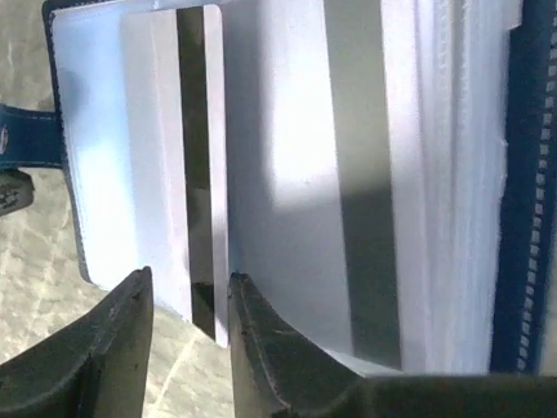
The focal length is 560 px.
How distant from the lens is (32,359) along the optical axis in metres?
0.082

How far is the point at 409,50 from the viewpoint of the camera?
0.356 ft

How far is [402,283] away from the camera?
0.122 meters

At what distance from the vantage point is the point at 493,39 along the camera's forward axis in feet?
0.362

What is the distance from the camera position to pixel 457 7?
0.105 m

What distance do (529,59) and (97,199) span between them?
0.134m

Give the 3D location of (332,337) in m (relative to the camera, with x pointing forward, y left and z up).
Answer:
(0.137, -0.012, -0.031)

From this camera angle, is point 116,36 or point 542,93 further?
point 116,36

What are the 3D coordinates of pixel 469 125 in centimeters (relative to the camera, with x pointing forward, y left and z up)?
(11.1, -3.6, 1.6)

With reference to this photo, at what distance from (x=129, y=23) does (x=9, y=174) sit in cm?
7.2

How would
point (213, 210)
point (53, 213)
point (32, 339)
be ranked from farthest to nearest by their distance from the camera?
point (32, 339)
point (53, 213)
point (213, 210)

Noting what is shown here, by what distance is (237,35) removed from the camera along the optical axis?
133mm

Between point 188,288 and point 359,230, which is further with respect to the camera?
point 188,288

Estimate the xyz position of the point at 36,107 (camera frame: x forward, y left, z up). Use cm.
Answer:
(20.9, 9.5, 4.0)

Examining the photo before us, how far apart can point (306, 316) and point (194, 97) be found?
0.061 meters

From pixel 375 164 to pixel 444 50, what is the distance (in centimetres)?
2.5

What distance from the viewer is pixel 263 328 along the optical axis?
3.98 inches

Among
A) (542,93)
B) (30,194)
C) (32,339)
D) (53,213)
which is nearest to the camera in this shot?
(542,93)

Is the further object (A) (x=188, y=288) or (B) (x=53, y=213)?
(B) (x=53, y=213)

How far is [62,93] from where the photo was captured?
182mm

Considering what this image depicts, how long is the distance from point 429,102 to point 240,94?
0.047 metres

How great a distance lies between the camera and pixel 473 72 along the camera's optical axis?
0.357ft

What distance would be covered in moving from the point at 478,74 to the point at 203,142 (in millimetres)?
65
